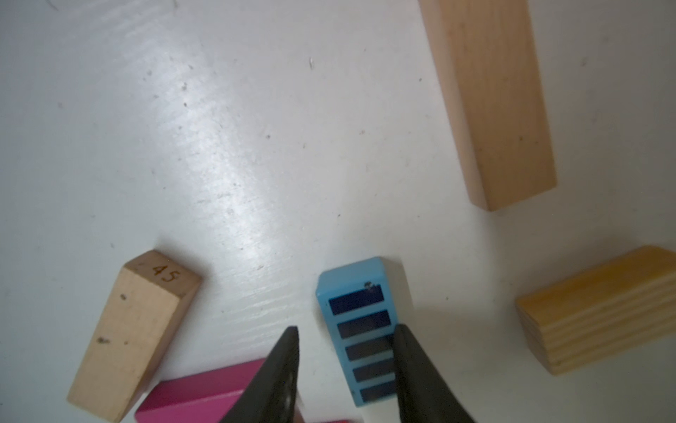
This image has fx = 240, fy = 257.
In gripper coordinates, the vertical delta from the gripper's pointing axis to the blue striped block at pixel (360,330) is 0.5 centimetres up.
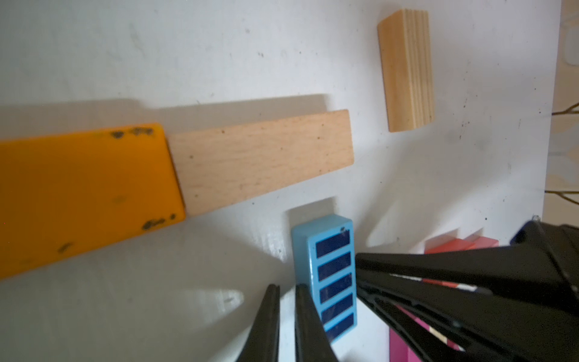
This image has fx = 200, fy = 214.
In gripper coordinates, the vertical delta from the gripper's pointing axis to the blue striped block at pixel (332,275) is 0.9 centimetres up.
